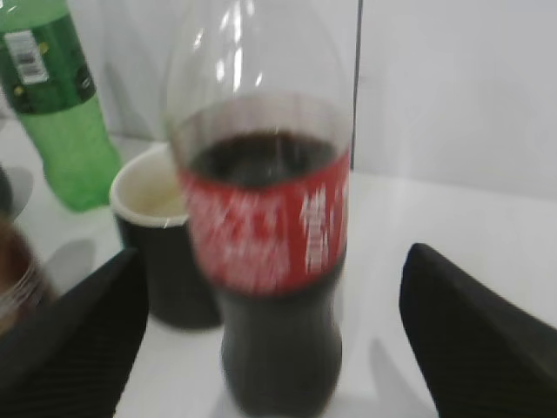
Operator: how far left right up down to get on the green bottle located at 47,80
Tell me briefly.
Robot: 15.5 cm left and 2.1 cm up, roughly.
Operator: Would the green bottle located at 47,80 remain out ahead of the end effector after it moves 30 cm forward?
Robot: no
